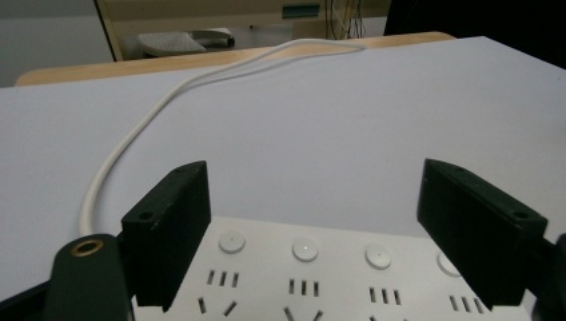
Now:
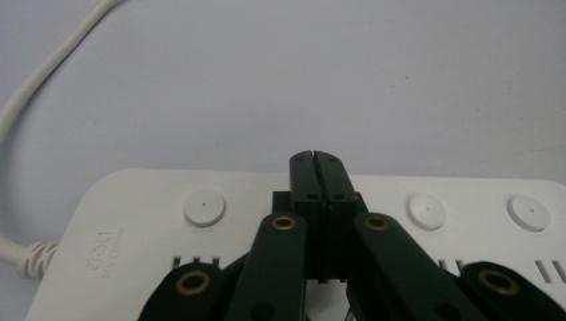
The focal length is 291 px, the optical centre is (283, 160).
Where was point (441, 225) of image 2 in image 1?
[387, 266]
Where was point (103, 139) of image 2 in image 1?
hidden
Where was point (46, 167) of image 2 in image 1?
[122, 209]
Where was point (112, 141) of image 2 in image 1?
hidden
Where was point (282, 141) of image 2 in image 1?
[287, 202]
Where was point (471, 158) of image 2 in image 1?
hidden
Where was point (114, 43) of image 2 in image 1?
[173, 123]
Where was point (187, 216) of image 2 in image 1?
[220, 245]
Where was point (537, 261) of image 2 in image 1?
[451, 296]
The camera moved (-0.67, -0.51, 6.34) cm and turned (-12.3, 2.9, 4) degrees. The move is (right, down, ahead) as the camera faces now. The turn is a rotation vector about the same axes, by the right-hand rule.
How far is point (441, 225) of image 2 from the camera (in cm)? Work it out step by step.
Match in image 1: (387, 266)
Lens distortion: small
Corrected for the turn = (387, 266) rotated by (12.3, -2.9, -4) degrees = (371, 192)
Disparity in x = 371 - 441 = -70 px
Pixels from centre = 371 - 283 = 88 px
Depth = (focal length * move right - pixels from centre * move ahead) / disparity = (291 * (-0.67) - 88 * 6.34) / (-70) = (-194.97 - 557.92) / (-70) = -752.89 / (-70) = 10.8 cm
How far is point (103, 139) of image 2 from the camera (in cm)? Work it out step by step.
Match in image 1: hidden, so can't triangulate
Estimated depth ≈ 16.0 cm
